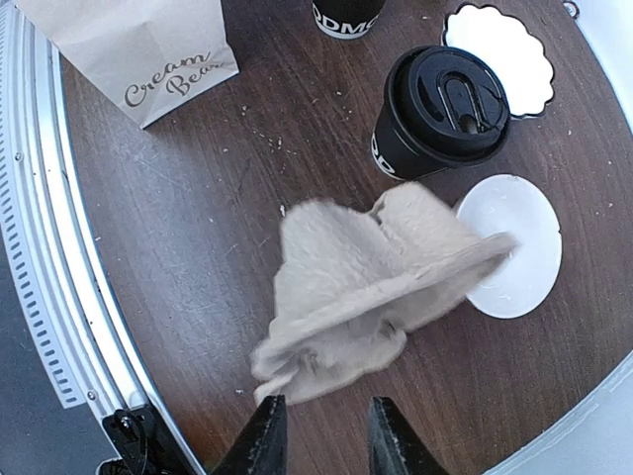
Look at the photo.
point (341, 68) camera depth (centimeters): 30.3
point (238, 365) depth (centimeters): 28.1
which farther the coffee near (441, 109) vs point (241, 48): point (241, 48)
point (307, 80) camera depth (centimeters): 30.0
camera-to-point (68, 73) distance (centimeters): 28.0
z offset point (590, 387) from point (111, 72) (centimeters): 12.0
